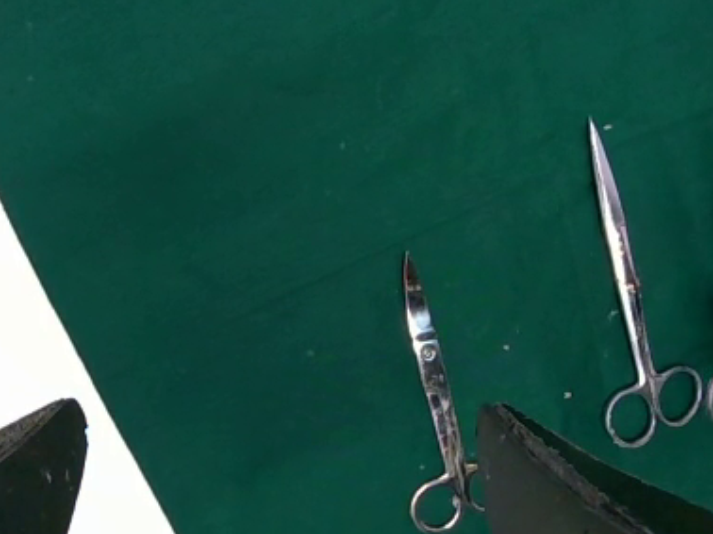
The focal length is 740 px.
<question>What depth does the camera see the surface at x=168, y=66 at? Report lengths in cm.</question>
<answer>28.0 cm</answer>
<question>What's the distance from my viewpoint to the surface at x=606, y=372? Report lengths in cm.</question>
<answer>35.1 cm</answer>
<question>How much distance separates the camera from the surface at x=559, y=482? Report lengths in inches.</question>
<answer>4.0 in</answer>
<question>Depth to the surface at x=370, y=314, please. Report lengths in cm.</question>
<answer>31.5 cm</answer>
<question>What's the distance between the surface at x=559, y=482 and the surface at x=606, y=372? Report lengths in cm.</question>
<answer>26.6 cm</answer>
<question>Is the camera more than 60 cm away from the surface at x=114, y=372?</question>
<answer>Nope</answer>
